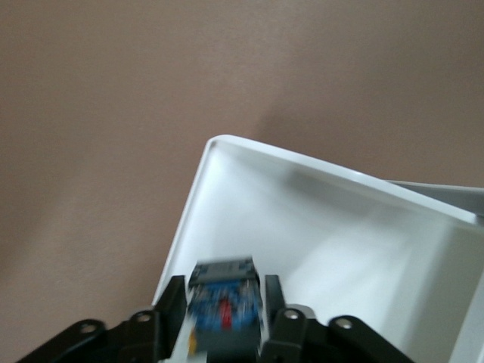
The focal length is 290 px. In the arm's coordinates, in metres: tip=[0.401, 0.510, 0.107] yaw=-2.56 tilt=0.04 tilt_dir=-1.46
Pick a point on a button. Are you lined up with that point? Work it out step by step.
Button: at (224, 302)
Where the gripper would land: (224, 289)
Offset right in the picture ≈ 0.001 m
Offset up in the picture ≈ 0.007 m (measured in the arm's xy plane; from this camera angle, the point appears below the landing spot)
Picture right, in the arm's axes = (cos(yaw), sin(yaw)) = (cos(-2.56), sin(-2.56)) = (-0.836, -0.549)
Picture up, in the arm's axes = (-sin(yaw), cos(yaw)) = (0.549, -0.836)
Move = offset right × picture right + offset up × picture up = 0.001 × (-0.836, -0.549) + 0.007 × (0.549, -0.836) = (0.003, -0.006) m
New position = tip + move = (0.401, 0.510) + (0.003, -0.006) = (0.404, 0.504) m
Distance to move = √(0.003² + (-0.006)²) = 0.007 m
Lined up (within 0.02 m)? 0.007 < 0.02, so yes
